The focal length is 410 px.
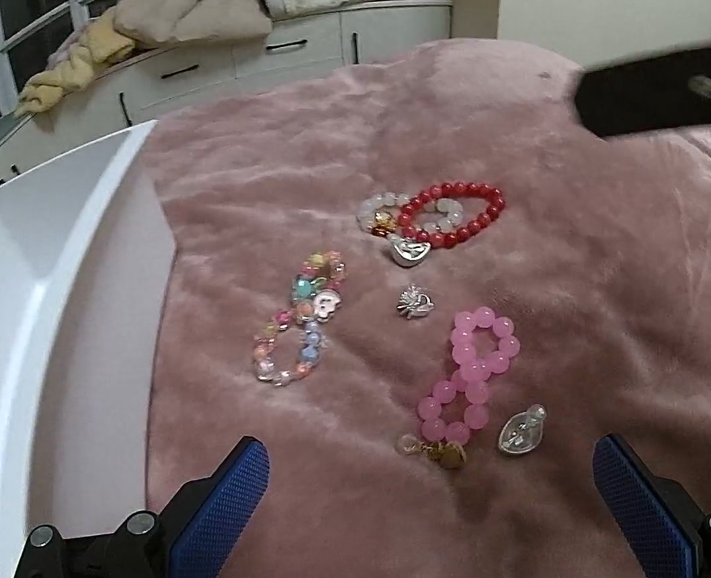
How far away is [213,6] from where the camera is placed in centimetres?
93.6

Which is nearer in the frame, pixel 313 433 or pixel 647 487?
pixel 647 487

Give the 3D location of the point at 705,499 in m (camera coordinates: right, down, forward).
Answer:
(0.158, 0.096, 0.116)

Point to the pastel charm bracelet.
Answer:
(297, 332)

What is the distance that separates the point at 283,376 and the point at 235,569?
0.096 meters

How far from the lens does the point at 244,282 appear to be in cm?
24.6

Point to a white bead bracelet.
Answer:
[383, 206]

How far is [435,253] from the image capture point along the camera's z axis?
0.259m

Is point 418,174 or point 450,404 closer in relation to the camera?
point 450,404

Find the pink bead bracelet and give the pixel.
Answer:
(471, 379)

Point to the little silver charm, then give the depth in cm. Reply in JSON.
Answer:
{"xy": [415, 301], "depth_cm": 23.0}

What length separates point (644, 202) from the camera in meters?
0.216

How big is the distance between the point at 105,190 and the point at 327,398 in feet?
0.490

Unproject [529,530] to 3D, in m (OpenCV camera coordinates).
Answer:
(0.068, 0.099, 0.134)

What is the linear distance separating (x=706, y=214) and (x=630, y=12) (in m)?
1.189

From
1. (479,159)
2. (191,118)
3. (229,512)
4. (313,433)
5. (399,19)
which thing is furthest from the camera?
(399,19)

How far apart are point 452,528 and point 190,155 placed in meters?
0.361

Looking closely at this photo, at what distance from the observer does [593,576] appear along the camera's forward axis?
0.370ft

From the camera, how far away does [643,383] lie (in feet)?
0.534

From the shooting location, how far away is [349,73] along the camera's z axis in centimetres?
43.1

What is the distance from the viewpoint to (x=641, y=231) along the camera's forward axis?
0.678ft

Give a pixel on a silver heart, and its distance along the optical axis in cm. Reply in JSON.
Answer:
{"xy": [411, 251], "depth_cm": 25.7}

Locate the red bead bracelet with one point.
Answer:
[456,214]
